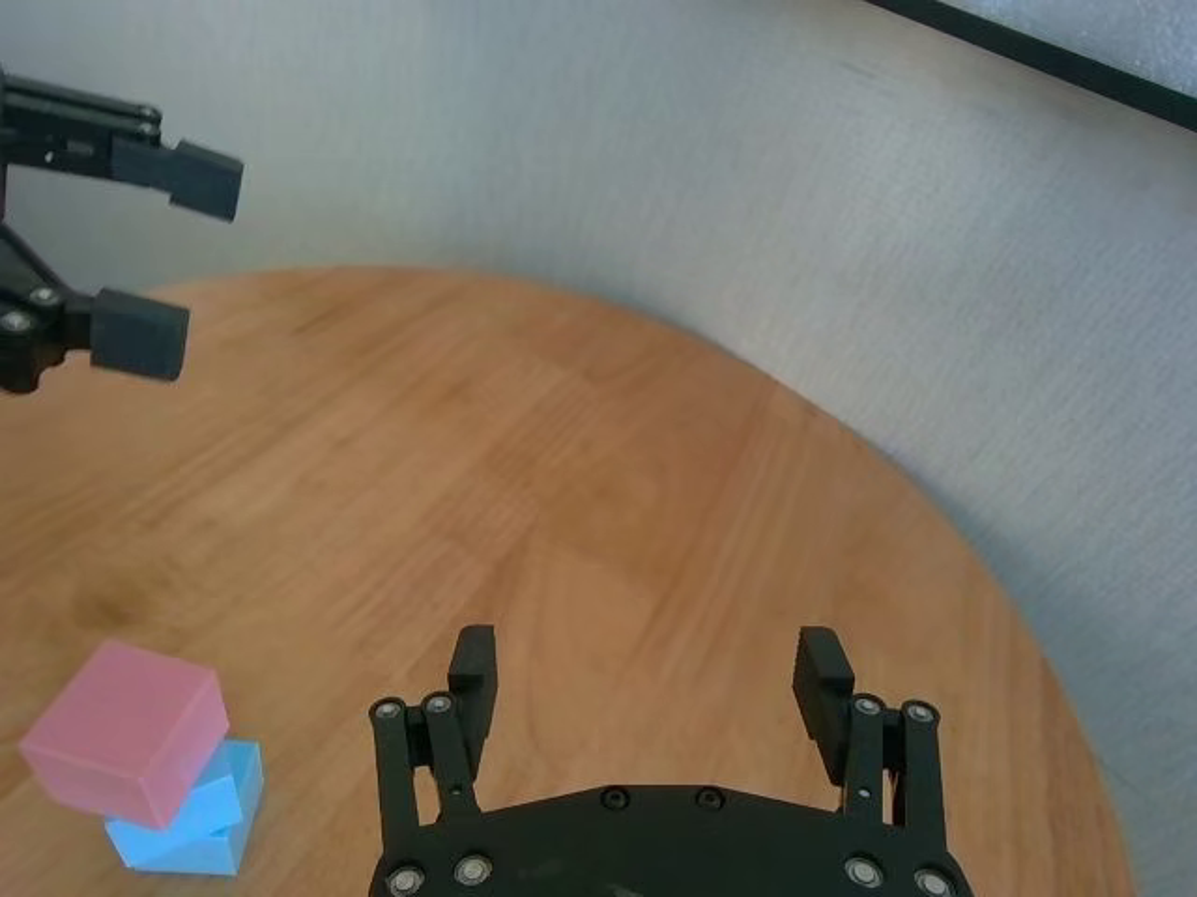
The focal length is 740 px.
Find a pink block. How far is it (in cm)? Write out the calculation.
Location: (122, 742)
Endpoints: (64, 691), (197, 774)
Apparent size = √((197 − 64)² + (774 − 691)²) = 157 px
Real size ≈ 3.9 cm
Depth = focal length × real size / apparent size = 740 × 3.9 / 157 = 18.4 cm
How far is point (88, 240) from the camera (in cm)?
132.0
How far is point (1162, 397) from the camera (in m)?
0.397
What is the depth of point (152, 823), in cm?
18.4
